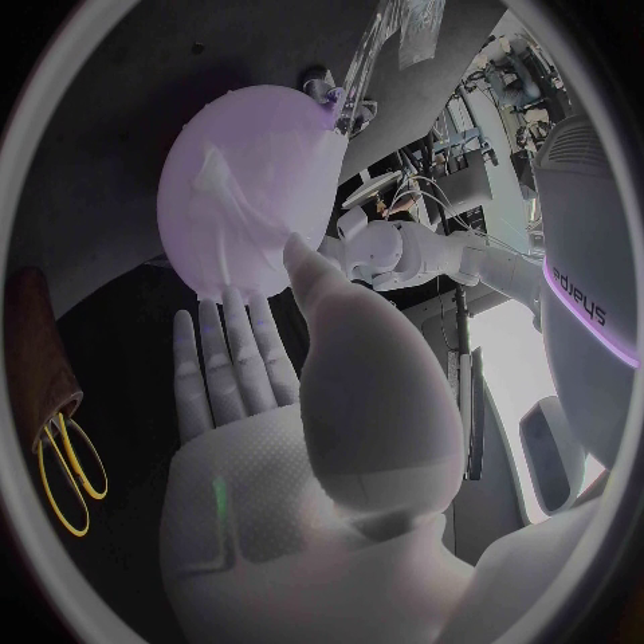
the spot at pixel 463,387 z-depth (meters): 0.45
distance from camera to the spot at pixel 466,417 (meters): 0.41
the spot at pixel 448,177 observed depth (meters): 0.75
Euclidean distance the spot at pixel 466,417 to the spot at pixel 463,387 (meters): 0.08
